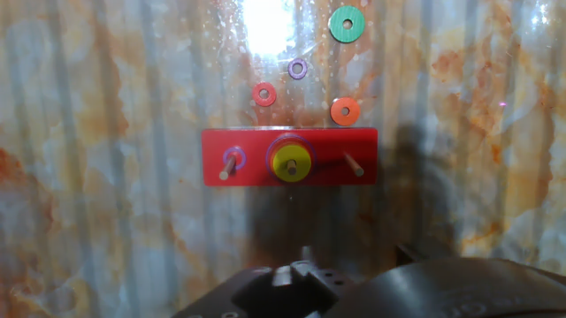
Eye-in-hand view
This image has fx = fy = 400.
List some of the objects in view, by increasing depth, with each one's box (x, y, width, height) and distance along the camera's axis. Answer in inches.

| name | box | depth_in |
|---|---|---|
| yellow ring | [272, 145, 40, 37] | 15.0 |
| green ring | [329, 6, 36, 37] | 15.4 |
| red ring | [252, 82, 25, 25] | 15.8 |
| orange ring | [331, 97, 30, 29] | 15.9 |
| red peg board | [202, 128, 176, 58] | 16.1 |

